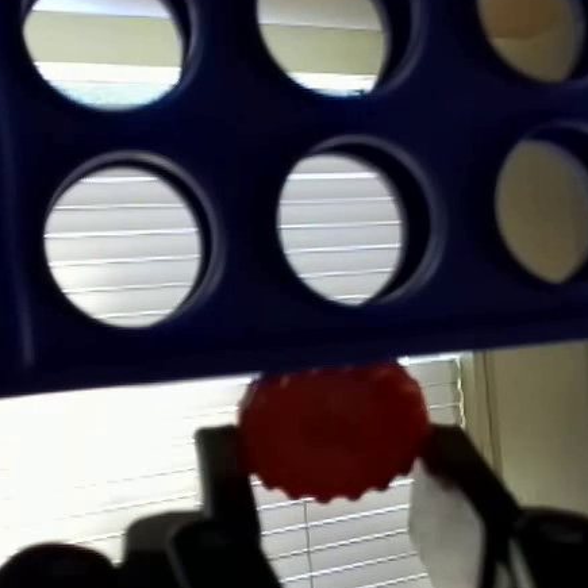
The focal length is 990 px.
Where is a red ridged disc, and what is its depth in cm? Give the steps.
Location: (330, 431)
Edges: (240, 443), (430, 425)
Span in the image = √((430 − 240)² + (443 − 425)²) = 191 px
Physical span ≈ 3.1 cm
Depth = focal length × physical span / span in the image = 990 × 3.1 / 191 = 16.1 cm
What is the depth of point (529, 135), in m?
0.16
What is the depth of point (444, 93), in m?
0.16
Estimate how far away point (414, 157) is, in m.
0.16
